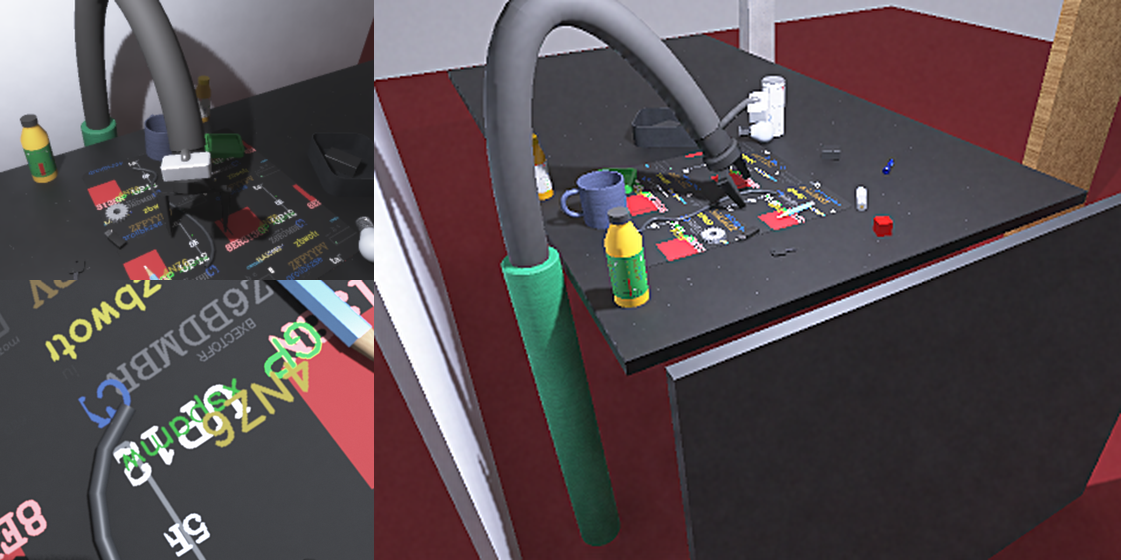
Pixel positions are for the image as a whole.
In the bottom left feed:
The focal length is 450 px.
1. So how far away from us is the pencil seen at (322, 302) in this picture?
Seen from the camera, the pencil seen at (322, 302) lies at a depth of 17.0 centimeters.
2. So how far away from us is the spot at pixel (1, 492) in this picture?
Seen from the camera, the spot at pixel (1, 492) lies at a depth of 17.8 centimeters.
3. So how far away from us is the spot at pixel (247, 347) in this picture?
Seen from the camera, the spot at pixel (247, 347) lies at a depth of 18.0 centimeters.
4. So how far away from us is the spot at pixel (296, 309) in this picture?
Seen from the camera, the spot at pixel (296, 309) lies at a depth of 18.1 centimeters.
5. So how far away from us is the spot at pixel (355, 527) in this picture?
Seen from the camera, the spot at pixel (355, 527) lies at a depth of 16.8 centimeters.
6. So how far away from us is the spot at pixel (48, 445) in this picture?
Seen from the camera, the spot at pixel (48, 445) lies at a depth of 18.0 centimeters.
